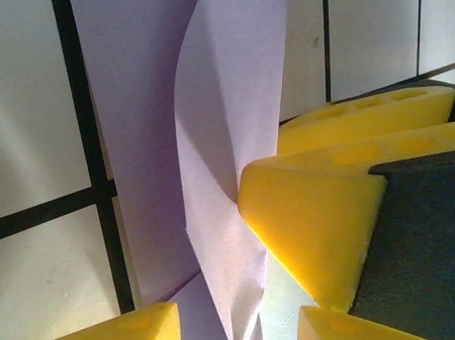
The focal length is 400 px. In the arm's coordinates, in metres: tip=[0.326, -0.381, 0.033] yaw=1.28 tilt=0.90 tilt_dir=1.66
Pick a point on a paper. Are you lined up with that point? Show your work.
Paper: at (234, 134)
Where the gripper would land, going straight down: (173, 293)
Offset right in the picture ≈ 0.013 m
Offset up in the picture ≈ 0.043 m
Picture right, in the arm's axes = (cos(yaw), sin(yaw)) = (cos(1.28), sin(1.28)) = (0.287, 0.958)
Picture up, in the arm's axes = (-sin(yaw), cos(yaw)) = (-0.958, 0.287)
Move = offset right × picture right + offset up × picture up = 0.013 × (0.287, 0.958) + 0.043 × (-0.958, 0.287) = (-0.037, 0.025) m
New position = tip + move = (0.326, -0.381) + (-0.037, 0.025) = (0.289, -0.356) m
Length of the move = √((-0.037)² + 0.025²) = 0.045 m
Lined up (within 0.02 m)? 0.045 ≥ 0.02, so no
